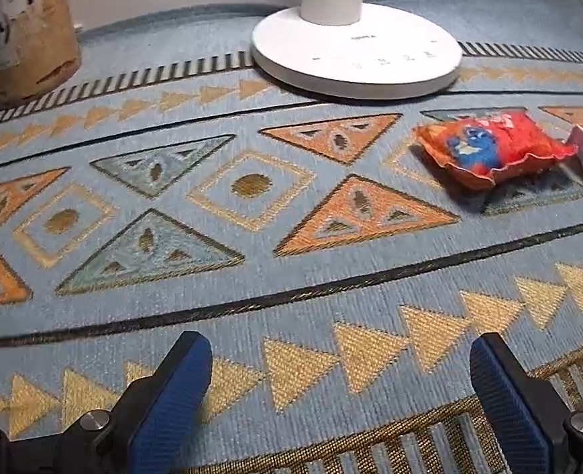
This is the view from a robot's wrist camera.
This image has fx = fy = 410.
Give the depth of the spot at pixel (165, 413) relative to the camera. Around 88 mm.
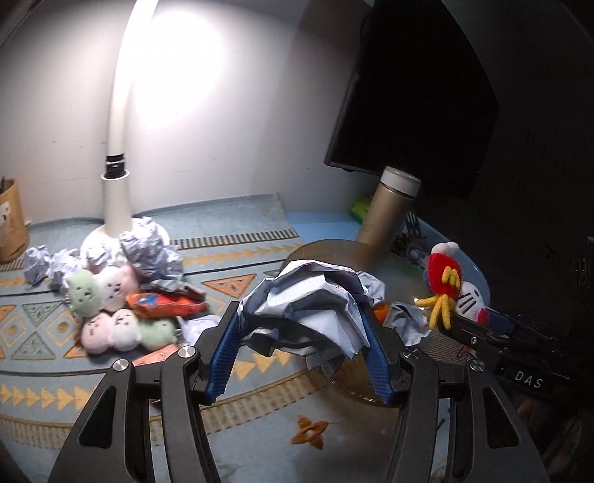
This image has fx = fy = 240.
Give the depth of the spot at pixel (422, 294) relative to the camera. Around 338 mm.
